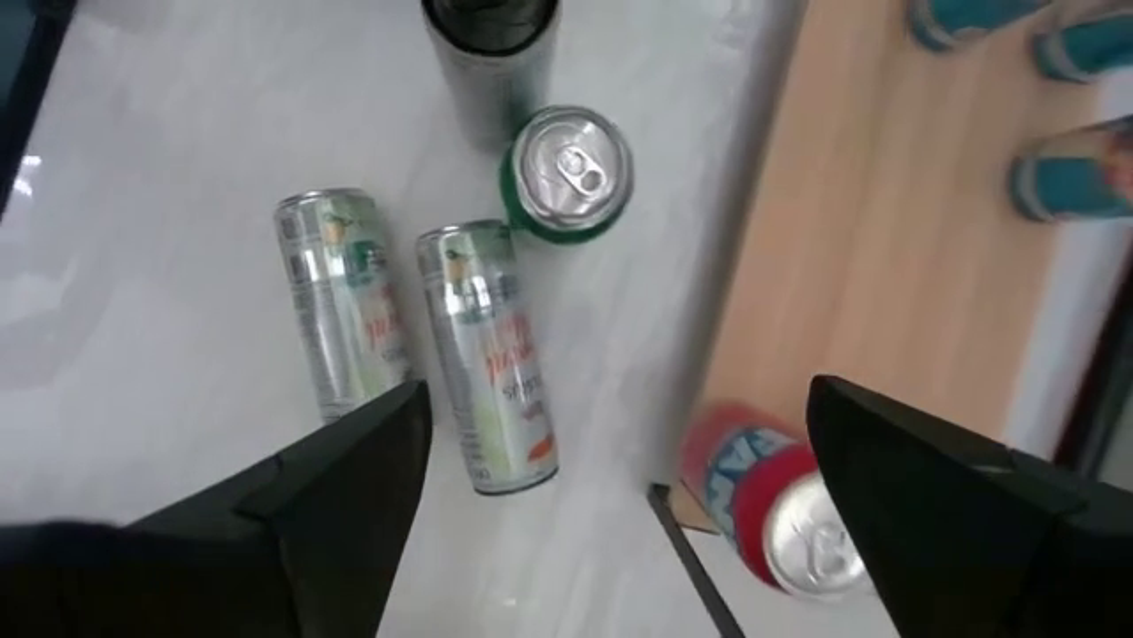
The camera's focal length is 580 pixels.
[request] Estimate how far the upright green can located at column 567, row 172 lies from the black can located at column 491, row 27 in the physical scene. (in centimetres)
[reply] 6.5 cm.
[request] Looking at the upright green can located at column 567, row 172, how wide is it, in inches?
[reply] 2.2 in.
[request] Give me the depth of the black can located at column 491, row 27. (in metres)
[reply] 0.220 m.
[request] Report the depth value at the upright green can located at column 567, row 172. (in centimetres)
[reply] 25.3 cm.
